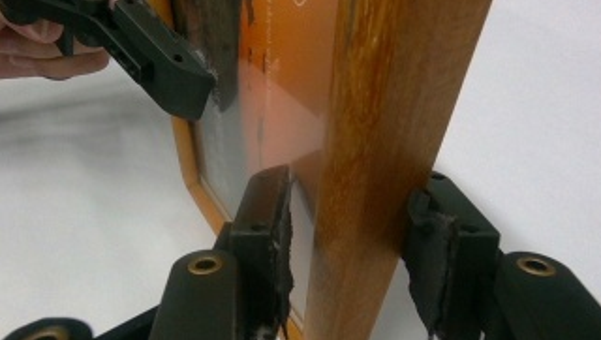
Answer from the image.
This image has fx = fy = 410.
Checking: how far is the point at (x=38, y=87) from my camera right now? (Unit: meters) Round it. 0.32 m
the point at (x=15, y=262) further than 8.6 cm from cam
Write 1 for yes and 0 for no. 1
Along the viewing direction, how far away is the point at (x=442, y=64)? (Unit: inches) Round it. 3 in
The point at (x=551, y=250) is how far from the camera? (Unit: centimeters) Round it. 18 cm
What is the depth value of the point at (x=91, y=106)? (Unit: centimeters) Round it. 30 cm
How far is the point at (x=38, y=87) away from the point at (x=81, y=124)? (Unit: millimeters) 75 mm
